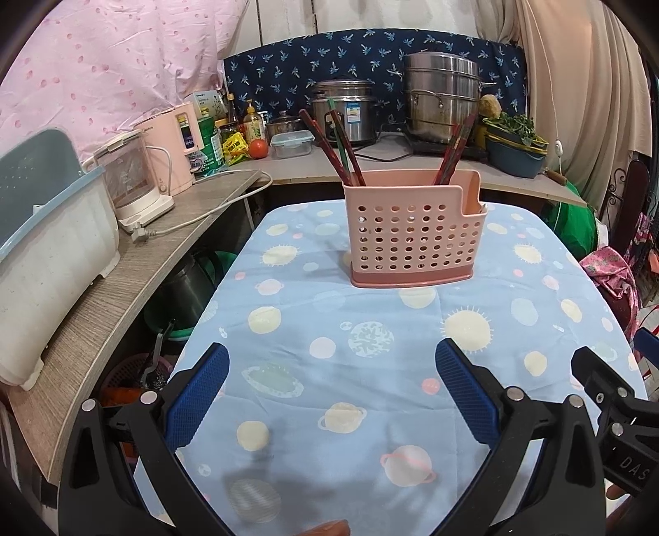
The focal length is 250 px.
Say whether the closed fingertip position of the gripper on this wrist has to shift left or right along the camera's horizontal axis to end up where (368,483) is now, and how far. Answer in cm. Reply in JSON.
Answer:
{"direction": "right", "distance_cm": 3.3}

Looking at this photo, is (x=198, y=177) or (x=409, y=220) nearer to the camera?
(x=409, y=220)

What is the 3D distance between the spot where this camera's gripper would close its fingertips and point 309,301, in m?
0.21

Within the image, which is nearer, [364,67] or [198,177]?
[198,177]

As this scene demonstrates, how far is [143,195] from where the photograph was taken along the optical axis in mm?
462

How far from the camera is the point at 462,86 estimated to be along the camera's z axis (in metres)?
0.56

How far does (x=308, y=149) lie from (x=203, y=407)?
33.81 inches

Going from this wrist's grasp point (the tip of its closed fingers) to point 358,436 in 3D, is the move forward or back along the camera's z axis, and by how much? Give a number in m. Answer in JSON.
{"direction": "forward", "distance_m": 0.065}

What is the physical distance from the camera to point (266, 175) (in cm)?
67.5

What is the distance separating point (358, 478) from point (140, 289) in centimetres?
35.6

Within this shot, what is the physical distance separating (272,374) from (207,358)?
186mm

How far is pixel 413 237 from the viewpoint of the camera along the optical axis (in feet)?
0.97

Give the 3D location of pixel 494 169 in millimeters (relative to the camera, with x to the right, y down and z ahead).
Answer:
(540, -320, 660)

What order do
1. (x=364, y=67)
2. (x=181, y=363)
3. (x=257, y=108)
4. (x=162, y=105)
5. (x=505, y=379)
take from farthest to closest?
(x=257, y=108) → (x=364, y=67) → (x=162, y=105) → (x=181, y=363) → (x=505, y=379)

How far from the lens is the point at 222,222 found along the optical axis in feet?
2.33

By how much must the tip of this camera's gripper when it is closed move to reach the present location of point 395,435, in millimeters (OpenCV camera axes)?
(60, 121, 61)

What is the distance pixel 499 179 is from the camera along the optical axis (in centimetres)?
58.5

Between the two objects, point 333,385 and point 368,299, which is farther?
point 368,299

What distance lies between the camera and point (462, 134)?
254mm

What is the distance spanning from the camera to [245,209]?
69.1 cm

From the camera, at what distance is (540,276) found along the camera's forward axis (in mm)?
312

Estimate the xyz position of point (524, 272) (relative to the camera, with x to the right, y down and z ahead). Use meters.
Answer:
(0.318, 0.009, 0.325)

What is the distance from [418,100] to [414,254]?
0.65 meters

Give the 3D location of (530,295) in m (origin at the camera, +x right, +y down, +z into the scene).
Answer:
(0.297, 0.042, 0.287)

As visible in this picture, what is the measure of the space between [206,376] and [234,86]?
4.469 feet

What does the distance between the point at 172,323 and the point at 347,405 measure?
46.1cm

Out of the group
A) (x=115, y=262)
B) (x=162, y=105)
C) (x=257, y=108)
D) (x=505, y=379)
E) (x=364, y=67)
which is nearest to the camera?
(x=505, y=379)
